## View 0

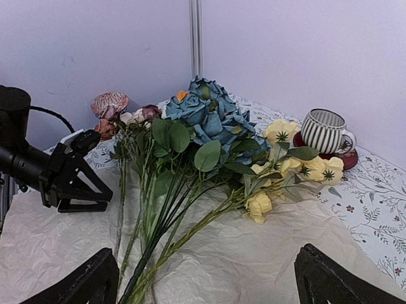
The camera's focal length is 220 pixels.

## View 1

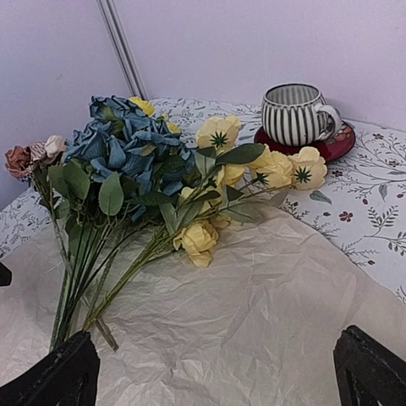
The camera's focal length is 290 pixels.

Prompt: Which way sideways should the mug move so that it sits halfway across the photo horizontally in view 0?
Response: left

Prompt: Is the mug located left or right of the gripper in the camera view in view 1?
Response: right

